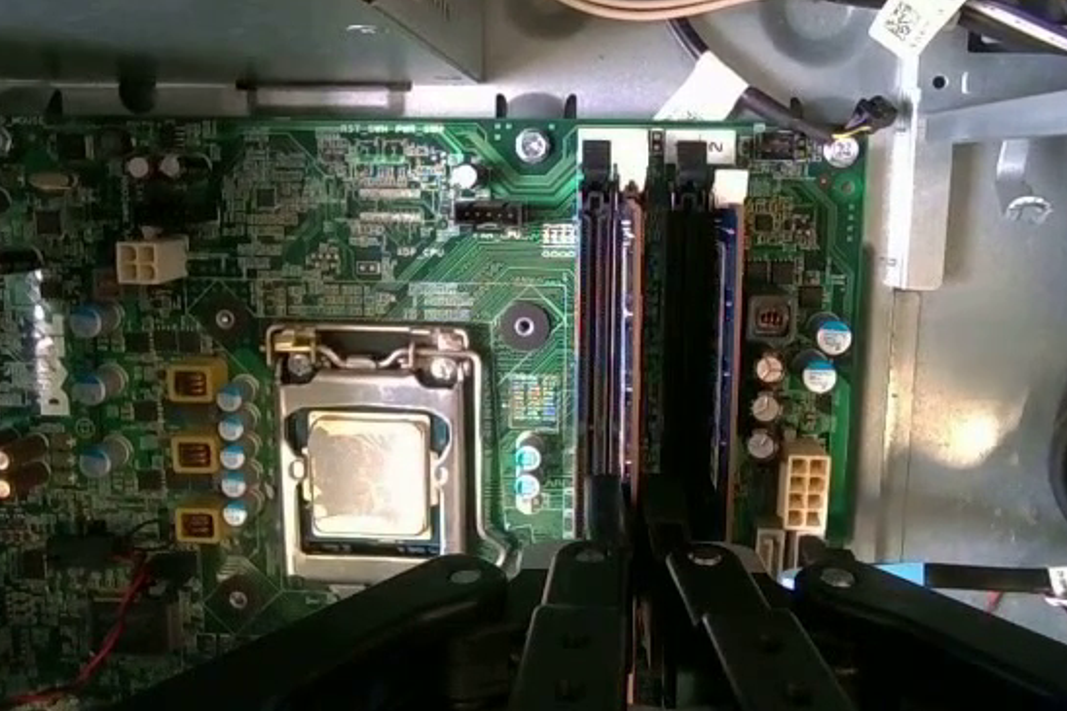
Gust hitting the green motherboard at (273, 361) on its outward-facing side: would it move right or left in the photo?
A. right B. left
A. right

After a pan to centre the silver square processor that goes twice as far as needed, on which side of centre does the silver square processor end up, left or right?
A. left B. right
B. right

